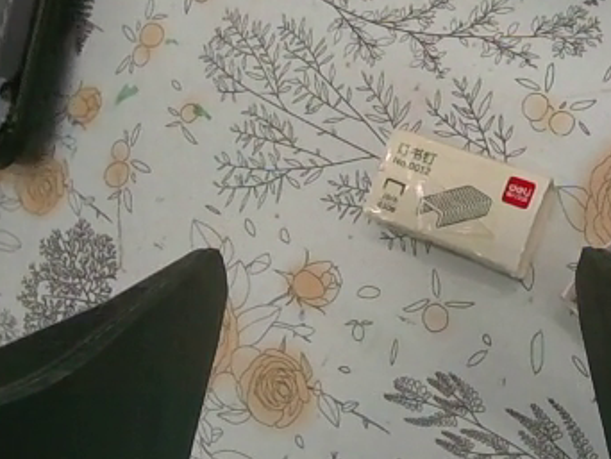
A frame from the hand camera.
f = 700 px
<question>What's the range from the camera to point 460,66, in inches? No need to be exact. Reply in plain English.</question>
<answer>The distance from the camera to point 460,66 is 9 in.</answer>
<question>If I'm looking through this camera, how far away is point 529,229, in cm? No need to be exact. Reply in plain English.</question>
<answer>Point 529,229 appears at a camera distance of 20 cm.</answer>
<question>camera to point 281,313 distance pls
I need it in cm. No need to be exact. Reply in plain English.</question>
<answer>Relative to the camera, point 281,313 sits at a depth of 26 cm.</answer>
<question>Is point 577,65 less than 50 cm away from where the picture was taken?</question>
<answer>Yes</answer>
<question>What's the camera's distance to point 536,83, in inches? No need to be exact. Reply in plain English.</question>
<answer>The distance between the lens and point 536,83 is 9 in.</answer>
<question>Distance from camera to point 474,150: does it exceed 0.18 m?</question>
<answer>Yes</answer>
